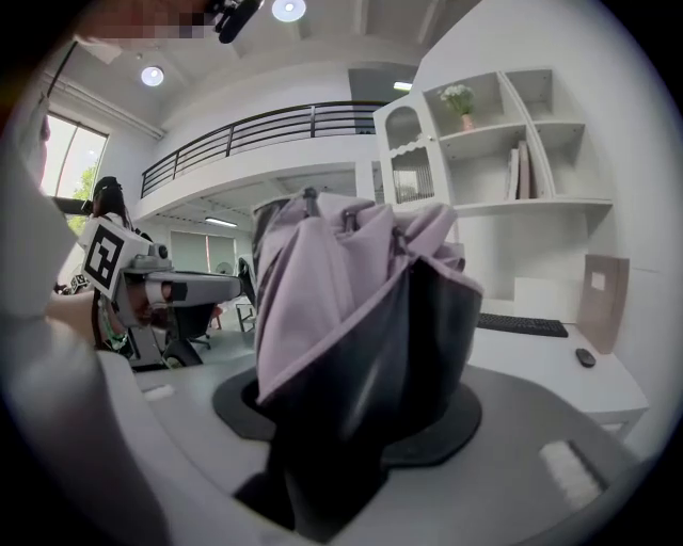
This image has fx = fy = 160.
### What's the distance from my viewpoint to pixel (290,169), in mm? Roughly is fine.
That's 2011 millimetres.

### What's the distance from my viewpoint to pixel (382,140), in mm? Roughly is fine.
That's 700 millimetres.

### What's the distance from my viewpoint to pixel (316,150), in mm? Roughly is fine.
That's 1931 millimetres.

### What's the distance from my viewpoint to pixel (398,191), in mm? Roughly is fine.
That's 698 millimetres.

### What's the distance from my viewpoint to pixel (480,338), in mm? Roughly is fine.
That's 476 millimetres.

